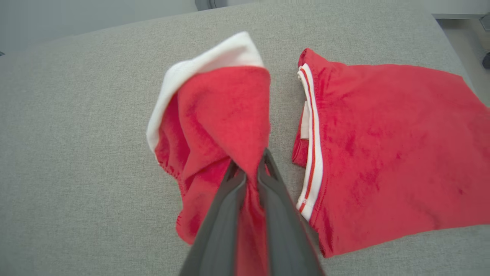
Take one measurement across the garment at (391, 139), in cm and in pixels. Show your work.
True span ≈ 20.2 cm
Opposite edges: (391, 64), (391, 239)
Span in pixels = 239 - 64 = 175 px
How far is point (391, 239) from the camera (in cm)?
18.3
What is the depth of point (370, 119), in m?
0.201
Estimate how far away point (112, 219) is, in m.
0.228
